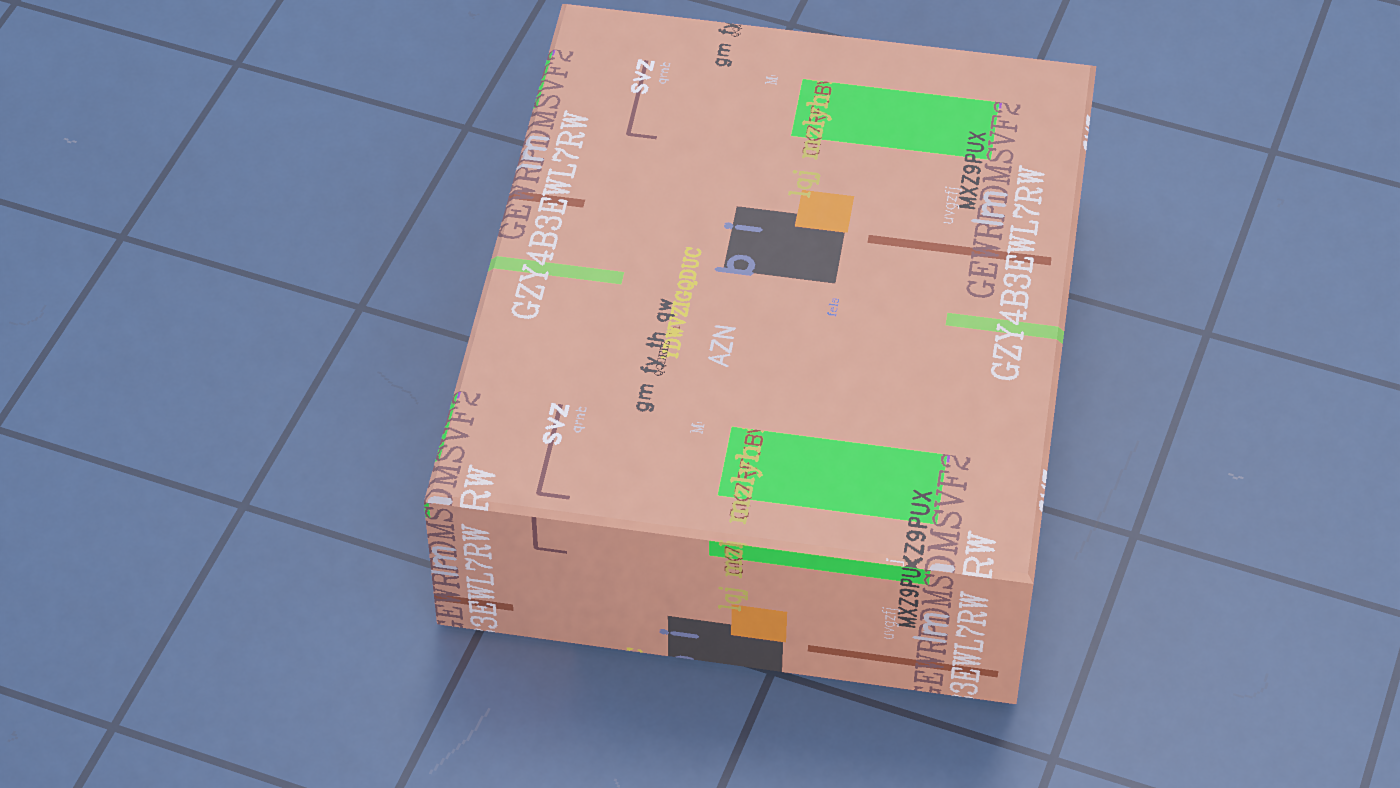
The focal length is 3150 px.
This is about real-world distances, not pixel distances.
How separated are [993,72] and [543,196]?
2.52 inches

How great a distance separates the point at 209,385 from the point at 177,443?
0.034ft

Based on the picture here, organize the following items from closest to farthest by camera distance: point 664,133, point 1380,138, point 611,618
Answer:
point 611,618, point 664,133, point 1380,138

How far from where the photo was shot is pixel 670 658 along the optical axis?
397mm

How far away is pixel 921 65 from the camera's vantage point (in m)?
0.43

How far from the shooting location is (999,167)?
414mm

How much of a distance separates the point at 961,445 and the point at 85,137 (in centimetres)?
14.6

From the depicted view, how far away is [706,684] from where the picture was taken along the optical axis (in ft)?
1.29

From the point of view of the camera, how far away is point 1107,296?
17.15 inches

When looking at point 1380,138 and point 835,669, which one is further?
point 1380,138

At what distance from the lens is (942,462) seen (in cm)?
38.3

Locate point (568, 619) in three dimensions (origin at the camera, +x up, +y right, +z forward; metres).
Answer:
(-0.028, -0.016, 0.394)

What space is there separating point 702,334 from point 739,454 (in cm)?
2.0

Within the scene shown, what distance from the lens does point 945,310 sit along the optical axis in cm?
39.8

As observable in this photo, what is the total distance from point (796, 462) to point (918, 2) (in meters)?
0.11

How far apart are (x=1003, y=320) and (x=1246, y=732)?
0.195 ft

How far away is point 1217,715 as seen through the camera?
392 millimetres

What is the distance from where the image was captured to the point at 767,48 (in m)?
0.43

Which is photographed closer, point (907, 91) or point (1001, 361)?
point (1001, 361)

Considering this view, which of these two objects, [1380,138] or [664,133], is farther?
[1380,138]

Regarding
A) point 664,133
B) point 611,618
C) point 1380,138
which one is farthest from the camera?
point 1380,138

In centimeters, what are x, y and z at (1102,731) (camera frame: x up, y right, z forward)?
(-4.2, 5.0, 39.0)

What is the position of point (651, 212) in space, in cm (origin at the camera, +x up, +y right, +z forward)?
(2.4, -0.6, 40.9)
